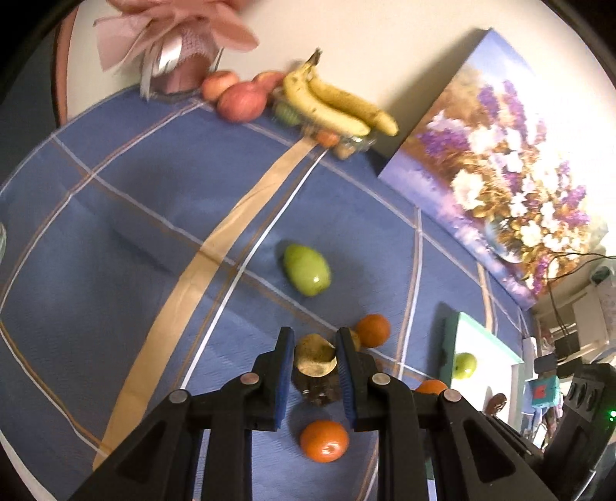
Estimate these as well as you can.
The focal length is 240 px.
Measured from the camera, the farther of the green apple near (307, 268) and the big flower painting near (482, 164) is the big flower painting.
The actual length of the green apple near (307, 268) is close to 5.2 cm.
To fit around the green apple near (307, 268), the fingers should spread 3.7 cm.
